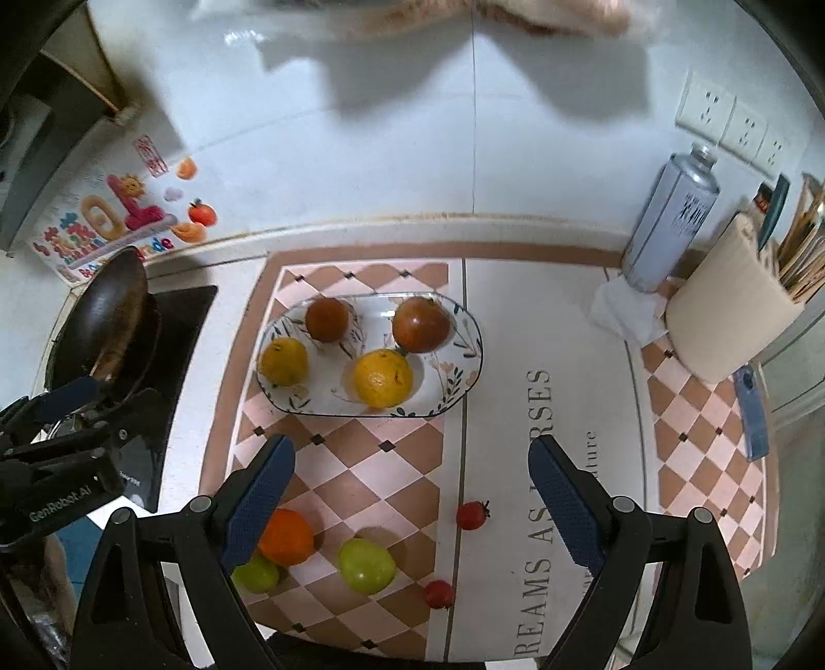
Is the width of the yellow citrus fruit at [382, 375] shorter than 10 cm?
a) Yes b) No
a) Yes
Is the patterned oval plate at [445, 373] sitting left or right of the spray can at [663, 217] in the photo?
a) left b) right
a) left
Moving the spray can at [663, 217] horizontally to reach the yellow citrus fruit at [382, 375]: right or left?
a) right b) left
b) left
